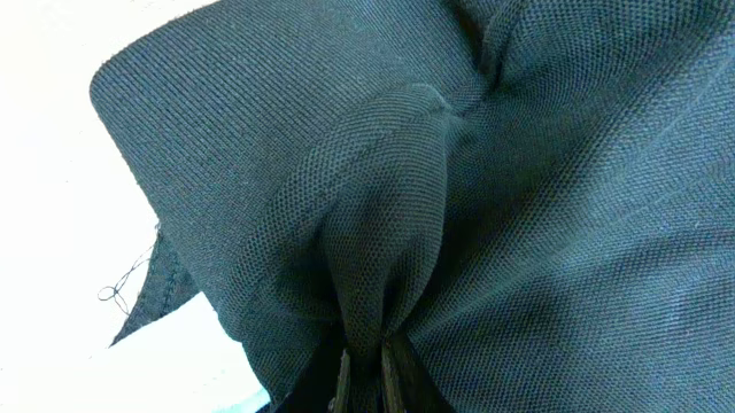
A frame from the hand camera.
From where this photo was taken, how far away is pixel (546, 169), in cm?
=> Approximately 9.8 cm.
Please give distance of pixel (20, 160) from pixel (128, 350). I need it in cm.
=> The distance is about 6.6 cm.
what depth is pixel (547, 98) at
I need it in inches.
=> Its depth is about 4.2 in.
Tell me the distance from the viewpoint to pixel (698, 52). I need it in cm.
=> Around 9.1 cm.
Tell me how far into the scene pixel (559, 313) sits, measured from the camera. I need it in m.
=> I'd estimate 0.106 m.
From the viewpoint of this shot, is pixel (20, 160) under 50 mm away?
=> No.
